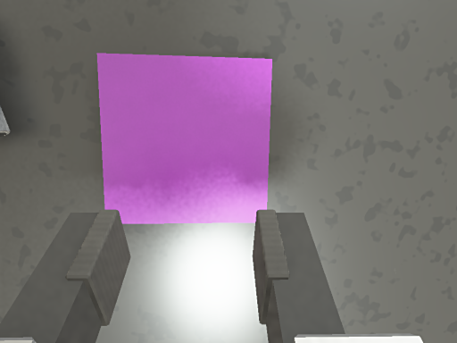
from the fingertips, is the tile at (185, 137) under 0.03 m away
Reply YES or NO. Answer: NO.
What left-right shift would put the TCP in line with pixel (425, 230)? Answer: 0.110 m right.
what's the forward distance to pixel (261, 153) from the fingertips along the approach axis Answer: 0.042 m.
